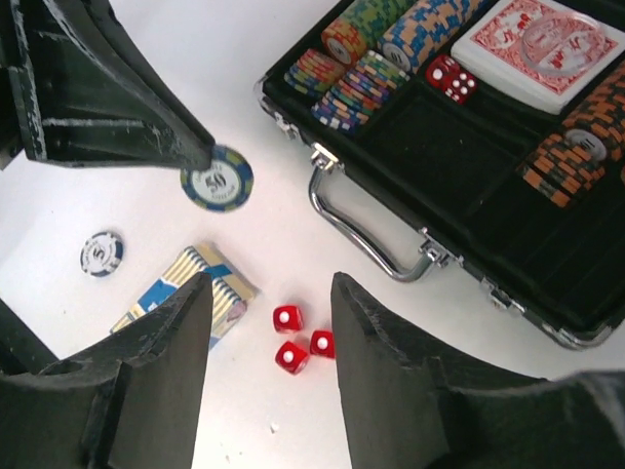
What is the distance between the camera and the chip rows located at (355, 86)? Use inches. 13.1in.
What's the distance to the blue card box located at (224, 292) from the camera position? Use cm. 32.2cm.
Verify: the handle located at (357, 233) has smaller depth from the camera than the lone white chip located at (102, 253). Yes.
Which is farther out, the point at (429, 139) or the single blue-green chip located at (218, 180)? The point at (429, 139).
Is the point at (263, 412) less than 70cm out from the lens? Yes.
